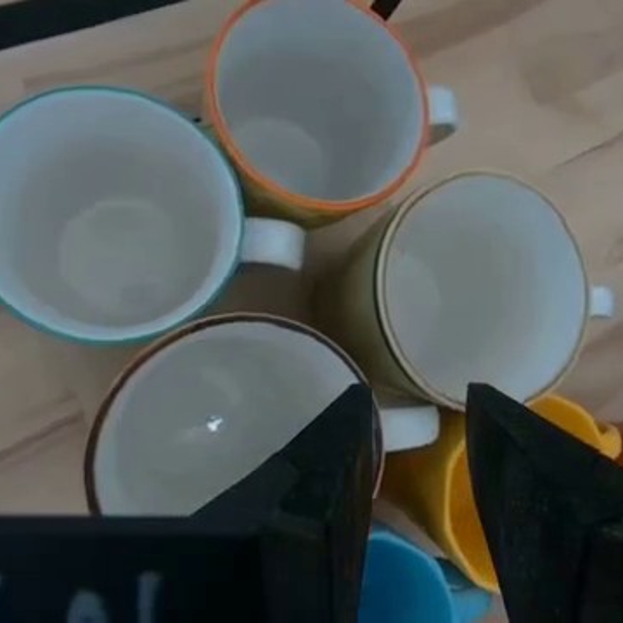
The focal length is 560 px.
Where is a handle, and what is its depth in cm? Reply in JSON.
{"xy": [274, 241], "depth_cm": 20.9}
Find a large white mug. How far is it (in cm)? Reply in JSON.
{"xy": [227, 386], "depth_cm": 20.1}
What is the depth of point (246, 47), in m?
0.209
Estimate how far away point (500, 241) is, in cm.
22.2
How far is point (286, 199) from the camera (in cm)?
20.0
